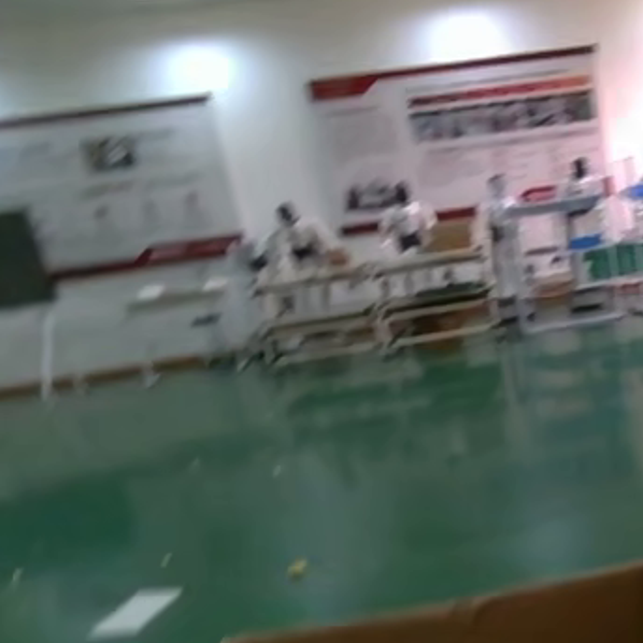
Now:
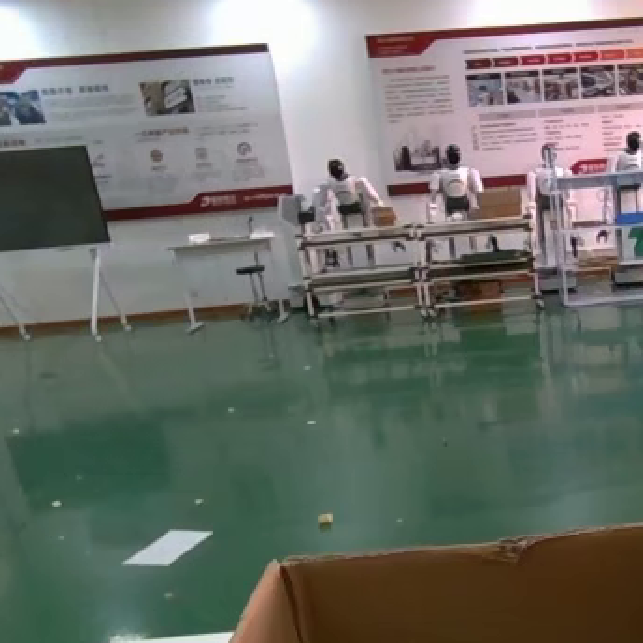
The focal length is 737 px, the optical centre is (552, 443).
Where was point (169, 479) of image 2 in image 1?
[134, 539]
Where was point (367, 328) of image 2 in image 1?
[328, 369]
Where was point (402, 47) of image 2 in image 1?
[344, 90]
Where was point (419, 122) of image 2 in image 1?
[367, 162]
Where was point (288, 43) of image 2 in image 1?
[228, 94]
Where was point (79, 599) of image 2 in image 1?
out of view
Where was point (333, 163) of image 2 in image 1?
[282, 208]
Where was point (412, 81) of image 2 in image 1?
[356, 122]
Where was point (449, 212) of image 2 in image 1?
[402, 248]
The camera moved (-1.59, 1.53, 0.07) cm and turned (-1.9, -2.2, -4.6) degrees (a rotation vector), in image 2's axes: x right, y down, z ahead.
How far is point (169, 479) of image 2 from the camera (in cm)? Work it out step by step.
Same point in image 1: (134, 539)
Lens distortion: small
Without the rotation = (134, 539) rotated by (1.9, 2.2, 4.6) degrees = (167, 481)
Shift in x = 167 - 169 = -2 px, too small to triangulate
Depth by eye: about 353.6 cm
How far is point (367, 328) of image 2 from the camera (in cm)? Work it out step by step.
Same point in image 1: (328, 369)
Lens distortion: small
Without the rotation = (328, 369) rotated by (1.9, 2.2, 4.6) degrees = (365, 329)
Shift in x = 365 - 367 = -2 px, too small to triangulate
Depth by eye: about 640.6 cm
